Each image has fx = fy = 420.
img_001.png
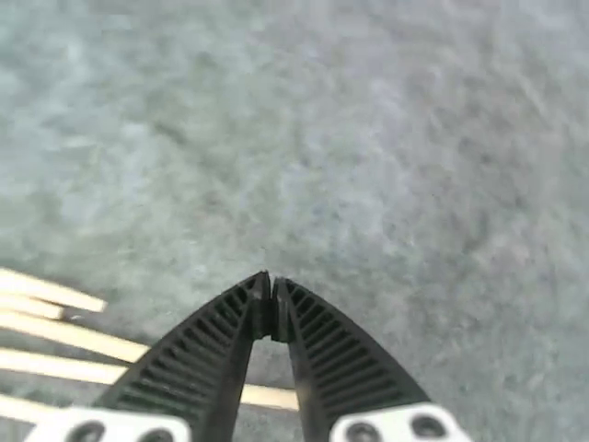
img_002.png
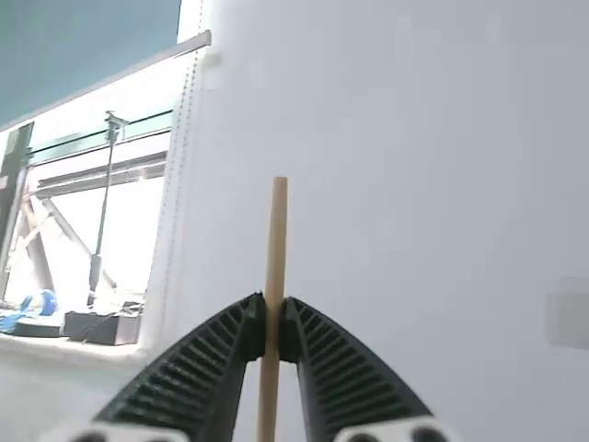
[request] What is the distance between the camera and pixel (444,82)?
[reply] Around 52.8 centimetres
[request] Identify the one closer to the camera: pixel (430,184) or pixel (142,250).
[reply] Pixel (430,184)
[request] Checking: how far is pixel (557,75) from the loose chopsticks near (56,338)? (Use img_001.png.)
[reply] Around 19.7 centimetres
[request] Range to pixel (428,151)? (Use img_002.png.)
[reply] Around 51.9 centimetres
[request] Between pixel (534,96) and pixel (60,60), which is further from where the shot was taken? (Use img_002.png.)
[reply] Pixel (60,60)
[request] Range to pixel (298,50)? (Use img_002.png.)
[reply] Around 67.9 centimetres
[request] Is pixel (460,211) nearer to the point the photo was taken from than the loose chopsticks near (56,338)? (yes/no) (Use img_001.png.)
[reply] No
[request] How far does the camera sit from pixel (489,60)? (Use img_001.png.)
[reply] Around 15.4 centimetres
